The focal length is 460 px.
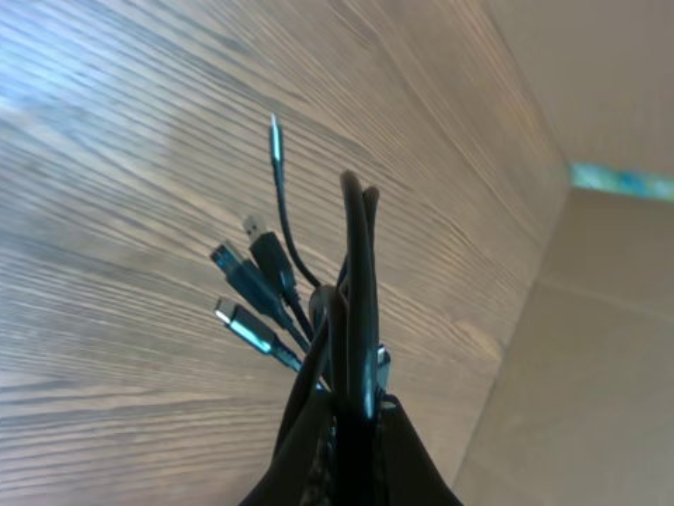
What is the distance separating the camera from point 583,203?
2.987 ft

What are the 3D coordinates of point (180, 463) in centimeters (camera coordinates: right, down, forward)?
(-14.4, 19.4, 42.8)

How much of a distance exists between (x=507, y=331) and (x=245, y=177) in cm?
68.6

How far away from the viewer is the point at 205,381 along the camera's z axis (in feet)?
1.389

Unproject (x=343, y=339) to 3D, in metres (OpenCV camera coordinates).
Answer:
(0.001, 0.018, 0.093)

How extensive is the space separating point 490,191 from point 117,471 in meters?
0.594

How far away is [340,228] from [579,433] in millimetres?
627

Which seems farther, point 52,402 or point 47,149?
point 52,402

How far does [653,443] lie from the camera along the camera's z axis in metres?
0.717

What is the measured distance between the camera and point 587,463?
2.515ft

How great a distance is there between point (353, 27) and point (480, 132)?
28.0 centimetres

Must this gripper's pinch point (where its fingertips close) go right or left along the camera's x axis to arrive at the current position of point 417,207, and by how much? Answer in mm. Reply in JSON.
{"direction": "right", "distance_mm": 99}

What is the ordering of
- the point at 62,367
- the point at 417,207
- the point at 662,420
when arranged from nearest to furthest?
the point at 62,367 → the point at 417,207 → the point at 662,420

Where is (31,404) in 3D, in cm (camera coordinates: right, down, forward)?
(-21.2, 10.5, 32.7)

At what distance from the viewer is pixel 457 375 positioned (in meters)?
0.785

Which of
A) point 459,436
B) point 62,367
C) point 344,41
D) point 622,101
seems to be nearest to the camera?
point 62,367

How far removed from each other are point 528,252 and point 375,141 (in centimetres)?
51.1

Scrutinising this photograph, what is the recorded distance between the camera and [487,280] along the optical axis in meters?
0.770

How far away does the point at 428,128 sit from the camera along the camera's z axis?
0.553m

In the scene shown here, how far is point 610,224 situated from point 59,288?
0.913 metres

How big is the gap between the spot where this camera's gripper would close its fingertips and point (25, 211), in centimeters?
28.9

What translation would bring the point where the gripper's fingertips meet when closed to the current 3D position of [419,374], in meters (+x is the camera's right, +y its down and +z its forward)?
(0.121, 0.151, 0.594)

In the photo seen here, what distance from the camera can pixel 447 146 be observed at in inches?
23.26

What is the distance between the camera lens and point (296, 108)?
414 millimetres

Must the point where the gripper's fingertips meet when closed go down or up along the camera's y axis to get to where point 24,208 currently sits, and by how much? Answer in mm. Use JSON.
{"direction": "up", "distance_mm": 62}

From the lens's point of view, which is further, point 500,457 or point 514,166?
point 500,457

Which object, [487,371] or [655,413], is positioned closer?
[655,413]
